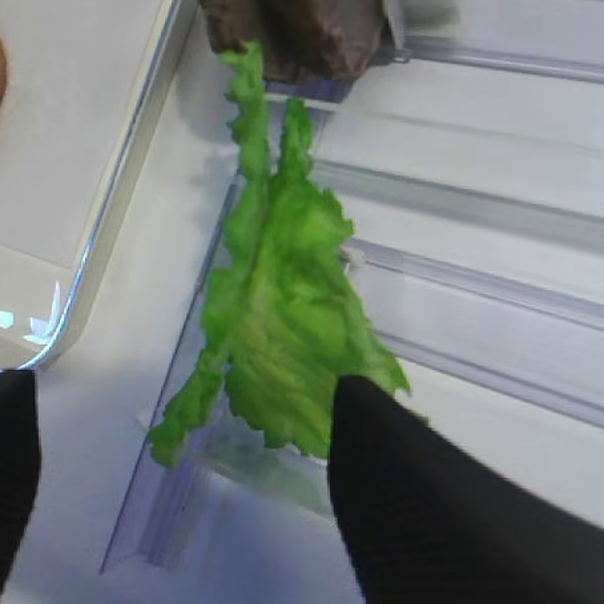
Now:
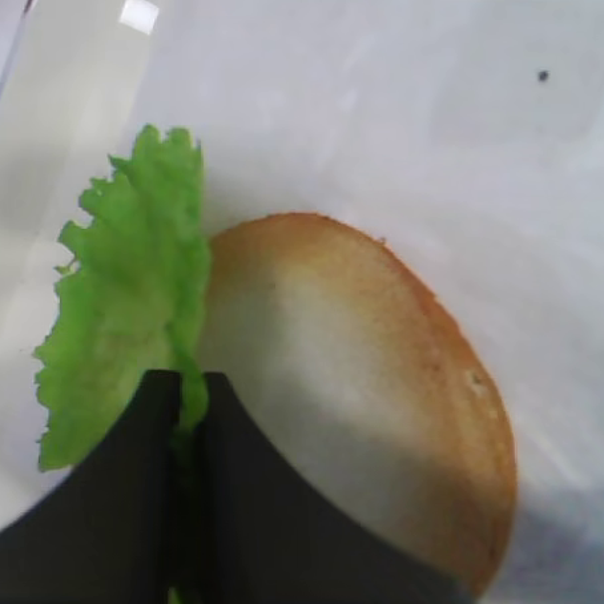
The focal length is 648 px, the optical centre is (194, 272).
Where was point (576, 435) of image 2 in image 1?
[27, 47]
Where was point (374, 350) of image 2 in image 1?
out of view
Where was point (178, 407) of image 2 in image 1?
on the gripper
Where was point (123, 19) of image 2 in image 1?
out of view
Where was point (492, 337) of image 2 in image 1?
[2, 21]
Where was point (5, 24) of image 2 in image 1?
out of view
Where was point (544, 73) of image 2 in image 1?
out of view
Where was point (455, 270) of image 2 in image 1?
out of view
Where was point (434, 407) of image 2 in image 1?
out of view
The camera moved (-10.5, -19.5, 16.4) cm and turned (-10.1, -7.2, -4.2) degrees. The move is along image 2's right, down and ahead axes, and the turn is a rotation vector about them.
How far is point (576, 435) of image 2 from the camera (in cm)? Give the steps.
Match in image 1: (27, 47)
Lens distortion: small
Corrected for the turn = (27, 47) rotated by (10.1, 7.2, 4.2) degrees = (124, -93)
Disparity in y = -93 − 435 = -528 px
Pixels from centre = -93 − 272 = -365 px
Depth = (focal length × move down − pixels from centre × move ahead) ÷ disparity = (648 × (-19.5) − (-365) × 16.4) ÷ (-528) = (-12636 − (-5986)) ÷ (-528) = -6650 ÷ (-528) = 12.6 cm
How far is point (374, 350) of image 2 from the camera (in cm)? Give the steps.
Match in image 1: out of view, so can't triangulate
Estimated depth ≈ 13.1 cm
